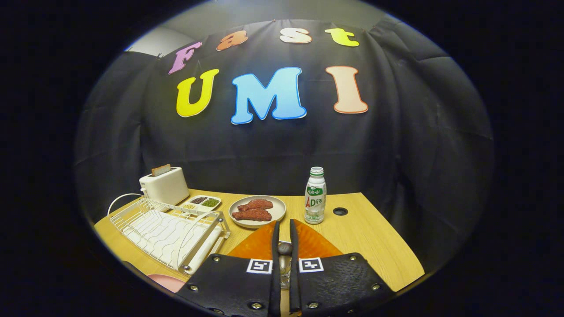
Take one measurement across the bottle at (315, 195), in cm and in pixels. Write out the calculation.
Actual span ≈ 5.8 cm
Edges: (305, 195), (326, 195)
Apparent span = 326 - 305 = 21 px
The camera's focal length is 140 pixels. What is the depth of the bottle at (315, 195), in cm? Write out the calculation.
Distance = focal length × actual span / apparent span = 140 × 5.8 / 21 = 38.7 cm
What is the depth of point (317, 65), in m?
0.52
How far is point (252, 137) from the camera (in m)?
0.61
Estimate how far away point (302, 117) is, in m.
0.57
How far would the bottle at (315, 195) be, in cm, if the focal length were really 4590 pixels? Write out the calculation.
Distance = focal length × actual span / apparent span = 4590 × 5.8 / 21 = 1267.7 cm
